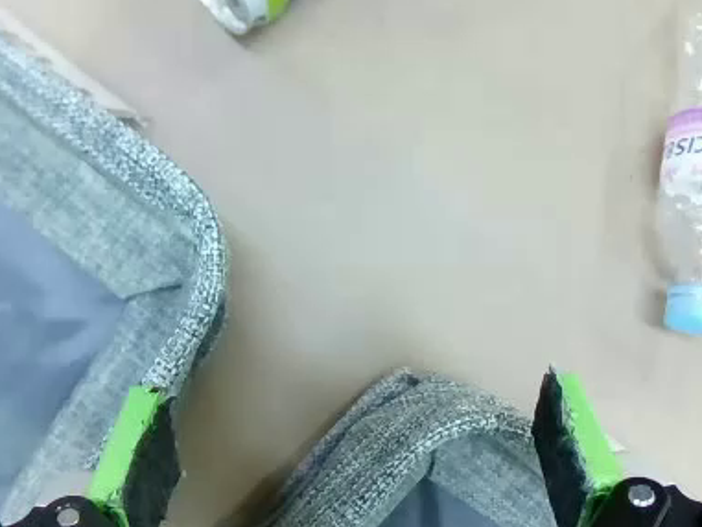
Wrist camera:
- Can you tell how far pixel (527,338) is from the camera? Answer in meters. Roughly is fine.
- It's about 0.27 m away.
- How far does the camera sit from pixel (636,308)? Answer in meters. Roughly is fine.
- Pixel (636,308) sits about 0.28 m away.
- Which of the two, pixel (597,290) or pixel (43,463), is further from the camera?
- I think pixel (597,290).
